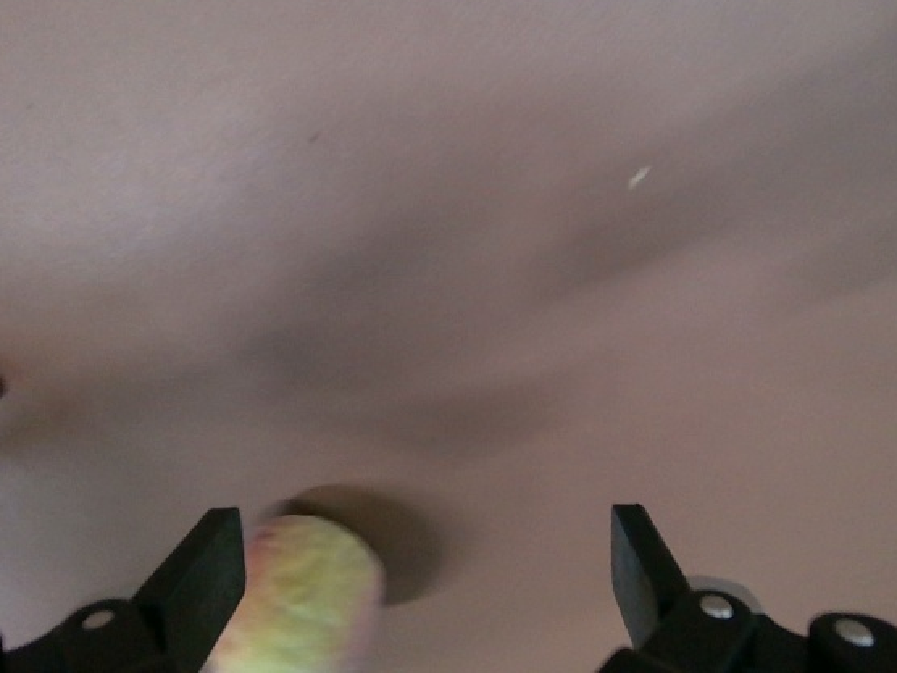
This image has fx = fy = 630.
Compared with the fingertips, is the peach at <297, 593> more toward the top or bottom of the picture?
The peach at <297, 593> is closer to the bottom edge than the fingertips.
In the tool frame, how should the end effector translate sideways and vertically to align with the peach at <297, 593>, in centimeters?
Move 6.0 cm left and 7.9 cm down.
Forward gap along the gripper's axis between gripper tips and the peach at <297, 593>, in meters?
0.089 m along the approach axis.
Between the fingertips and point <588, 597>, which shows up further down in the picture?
In the picture, point <588, 597> appears further down.
